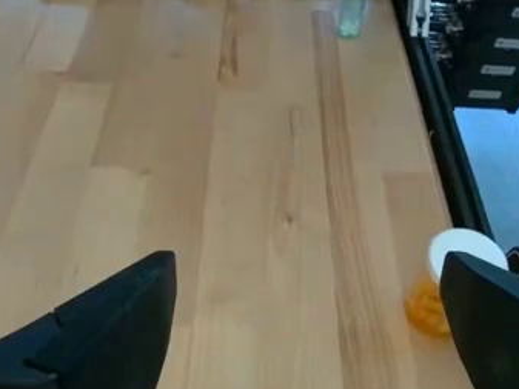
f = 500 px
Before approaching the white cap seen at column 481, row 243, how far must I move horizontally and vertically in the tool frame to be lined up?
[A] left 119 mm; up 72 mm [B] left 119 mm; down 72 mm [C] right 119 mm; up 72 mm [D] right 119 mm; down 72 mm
D

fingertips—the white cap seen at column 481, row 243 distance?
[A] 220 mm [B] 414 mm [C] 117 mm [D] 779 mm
A

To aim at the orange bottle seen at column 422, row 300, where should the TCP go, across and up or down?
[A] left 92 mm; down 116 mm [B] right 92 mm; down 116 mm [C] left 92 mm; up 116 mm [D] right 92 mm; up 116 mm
B

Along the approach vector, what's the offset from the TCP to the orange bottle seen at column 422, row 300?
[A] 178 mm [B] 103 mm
A

